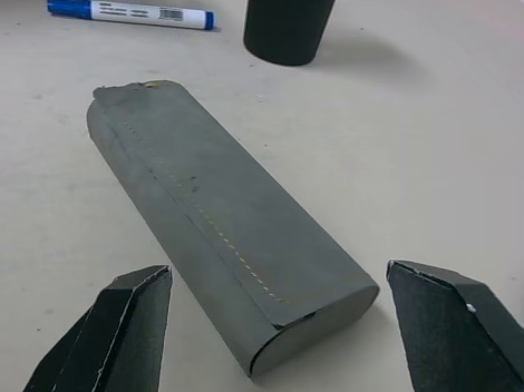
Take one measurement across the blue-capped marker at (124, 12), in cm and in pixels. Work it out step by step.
True size ≈ 12.3 cm
Edge pixels: (46, 5), (213, 20)
Apparent size = sqrt((213 - 46)^2 + (20 - 5)^2) = 168 px
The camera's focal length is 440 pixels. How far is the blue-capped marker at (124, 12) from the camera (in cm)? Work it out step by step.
Depth = focal length * true size / apparent size = 440 * 12.3 / 168 = 32.2 cm
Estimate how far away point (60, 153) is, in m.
0.218
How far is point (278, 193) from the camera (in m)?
0.181
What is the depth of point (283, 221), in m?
0.169
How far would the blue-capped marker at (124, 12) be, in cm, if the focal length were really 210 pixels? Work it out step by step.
Depth = focal length * true size / apparent size = 210 * 12.3 / 168 = 15.4 cm
